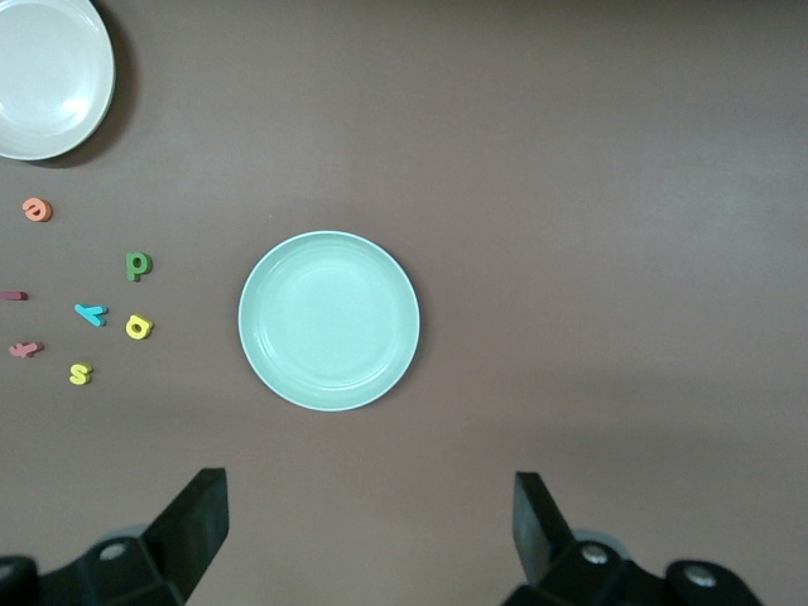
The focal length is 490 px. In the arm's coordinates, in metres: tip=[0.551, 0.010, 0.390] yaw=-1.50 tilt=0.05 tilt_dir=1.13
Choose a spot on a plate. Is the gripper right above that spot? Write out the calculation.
Plate: pixel (330, 321)
Spot straight below the gripper: (409, 328)
Error right in the picture ≈ -0.090 m
Error up in the picture ≈ 0.007 m
Picture right, in the arm's axes = (cos(yaw), sin(yaw)) = (cos(-1.50), sin(-1.50)) = (0.071, -0.997)
Picture up, in the arm's axes = (-sin(yaw), cos(yaw)) = (0.997, 0.071)
Move = error right · picture right + error up · picture up = -0.090 · (0.071, -0.997) + 0.007 · (0.997, 0.071) = (0.001, 0.090) m
Target = tip + move = (0.551, 0.010) + (0.001, 0.090) = (0.552, 0.100) m
Distance to move = √(0.001² + 0.090²) = 0.090 m
Lined up (within 0.02 m)? 0.090 ≥ 0.02, so no
